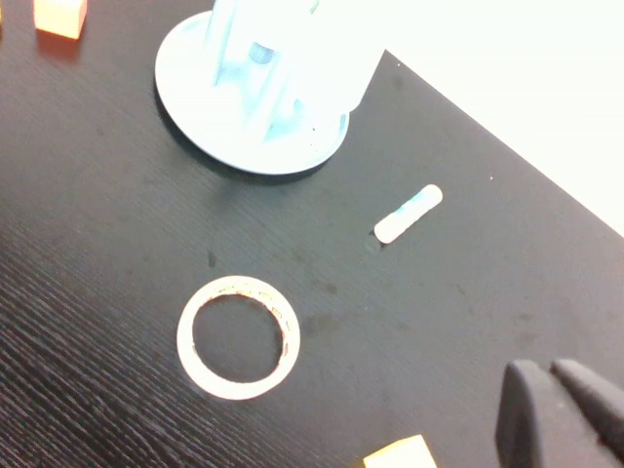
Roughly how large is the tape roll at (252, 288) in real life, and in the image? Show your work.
True size ≈ 9.5 cm
Edge pixels: (186, 371), (288, 303)
Size in the image = √((288 − 186)² + (371 − 303)²) = 123 px
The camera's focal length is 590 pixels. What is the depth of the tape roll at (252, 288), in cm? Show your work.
Distance from the camera = focal length × true size ÷ size in the image = 590 × 9.5 ÷ 123 = 45.6 cm
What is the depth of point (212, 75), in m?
0.54
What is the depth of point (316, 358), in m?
0.49
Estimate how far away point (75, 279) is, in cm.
44.2
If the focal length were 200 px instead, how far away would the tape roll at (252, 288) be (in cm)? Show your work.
Distance from the camera = focal length × true size ÷ size in the image = 200 × 9.5 ÷ 123 = 15.4 cm
